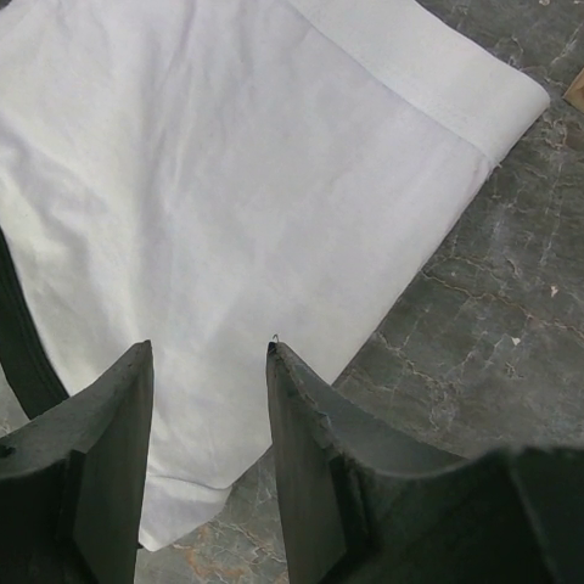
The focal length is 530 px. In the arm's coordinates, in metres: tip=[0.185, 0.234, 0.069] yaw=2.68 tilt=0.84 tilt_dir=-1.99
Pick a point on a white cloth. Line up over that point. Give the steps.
White cloth: pixel (234, 152)
Going straight down, the gripper lands at: (217, 329)
Offset right in the picture ≈ 0.006 m
Offset up in the picture ≈ 0.069 m
Picture right, in the arm's axes = (cos(yaw), sin(yaw)) = (cos(2.68), sin(2.68)) = (-0.895, 0.445)
Picture up, in the arm's axes = (-sin(yaw), cos(yaw)) = (-0.445, -0.895)
Move = offset right × picture right + offset up × picture up = 0.006 × (-0.895, 0.445) + 0.069 × (-0.445, -0.895) = (-0.036, -0.059) m
Goal = tip + move = (0.185, 0.234) + (-0.036, -0.059) = (0.149, 0.175) m
Length of the move = √((-0.036)² + (-0.059)²) = 0.069 m
Lined up before moving (within 0.02 m)? 0.069 ≥ 0.02, so no
